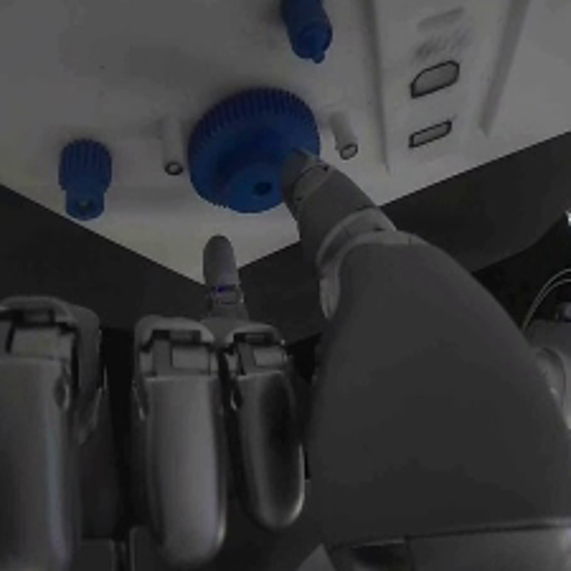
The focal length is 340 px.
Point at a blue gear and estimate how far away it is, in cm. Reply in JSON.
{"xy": [237, 148], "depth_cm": 12.9}
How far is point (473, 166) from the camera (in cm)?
22.6
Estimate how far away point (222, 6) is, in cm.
9.0
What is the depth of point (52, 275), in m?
0.19
